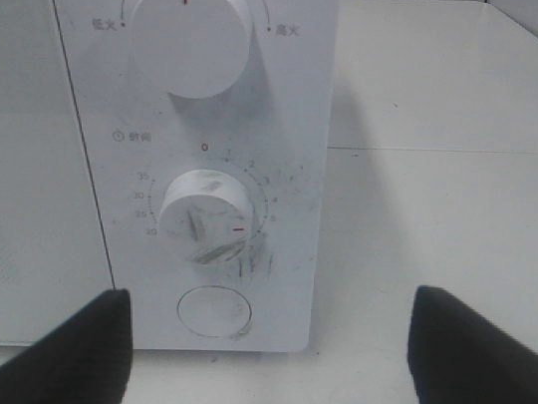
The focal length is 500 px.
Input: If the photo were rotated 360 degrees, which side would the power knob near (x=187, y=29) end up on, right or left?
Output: Left.
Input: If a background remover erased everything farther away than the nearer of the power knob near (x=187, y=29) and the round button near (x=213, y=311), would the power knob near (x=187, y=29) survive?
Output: Yes.
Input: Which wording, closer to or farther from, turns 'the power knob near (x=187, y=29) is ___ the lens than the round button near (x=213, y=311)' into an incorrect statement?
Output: Farther from.
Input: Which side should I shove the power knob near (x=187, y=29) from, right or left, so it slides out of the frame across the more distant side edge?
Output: Left.
